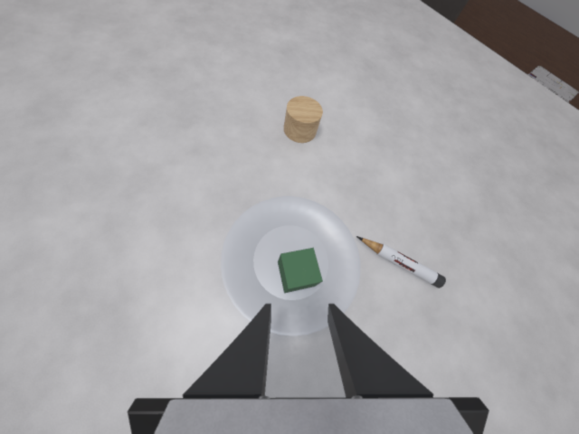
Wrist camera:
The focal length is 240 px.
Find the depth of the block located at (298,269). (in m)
0.228 m
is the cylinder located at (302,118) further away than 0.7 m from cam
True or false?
false
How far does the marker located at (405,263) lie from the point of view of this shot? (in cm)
27.2 cm
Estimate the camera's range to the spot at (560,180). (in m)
0.382 m
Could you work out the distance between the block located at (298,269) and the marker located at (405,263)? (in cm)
12.9 cm
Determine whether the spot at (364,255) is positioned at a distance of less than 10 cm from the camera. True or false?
false
